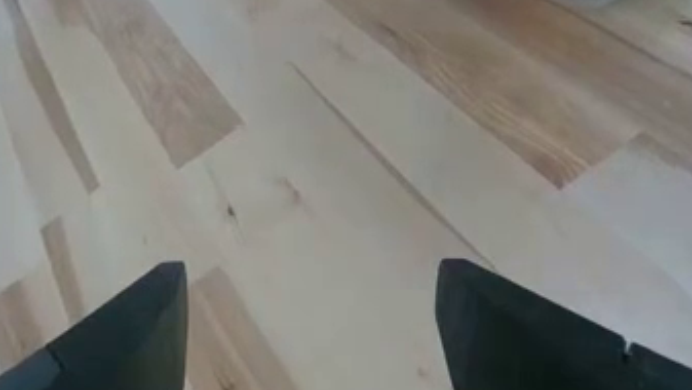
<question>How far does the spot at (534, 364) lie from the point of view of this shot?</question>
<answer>Roughly 0.080 meters from the viewpoint.</answer>
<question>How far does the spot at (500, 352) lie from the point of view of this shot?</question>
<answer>Roughly 0.088 meters from the viewpoint.</answer>
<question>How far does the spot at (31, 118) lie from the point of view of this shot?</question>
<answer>Roughly 0.439 meters from the viewpoint.</answer>
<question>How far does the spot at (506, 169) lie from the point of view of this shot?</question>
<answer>Roughly 0.309 meters from the viewpoint.</answer>
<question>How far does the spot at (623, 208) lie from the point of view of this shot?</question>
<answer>Roughly 0.284 meters from the viewpoint.</answer>
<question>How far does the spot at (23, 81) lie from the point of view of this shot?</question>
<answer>Roughly 0.468 meters from the viewpoint.</answer>
